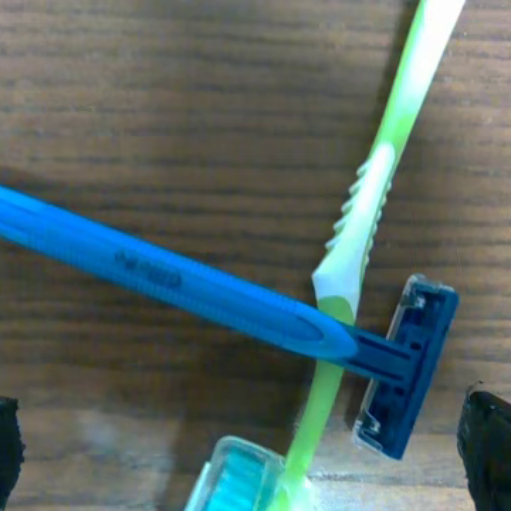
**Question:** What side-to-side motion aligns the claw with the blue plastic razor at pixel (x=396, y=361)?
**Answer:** 1.5in right

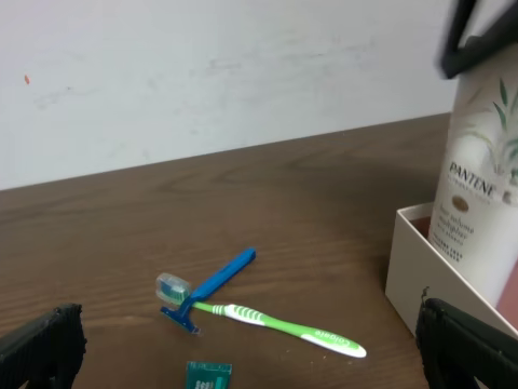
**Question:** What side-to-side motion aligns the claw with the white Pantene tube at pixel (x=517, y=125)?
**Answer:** 5.5in right

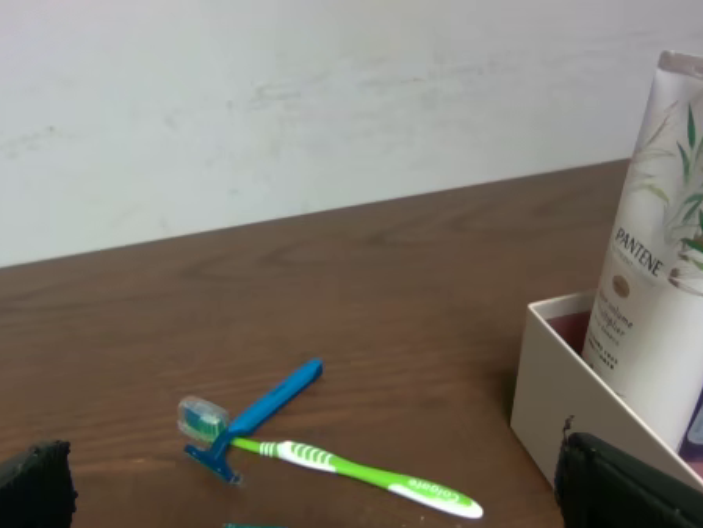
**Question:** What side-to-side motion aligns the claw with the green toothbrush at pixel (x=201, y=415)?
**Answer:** 2.6in left

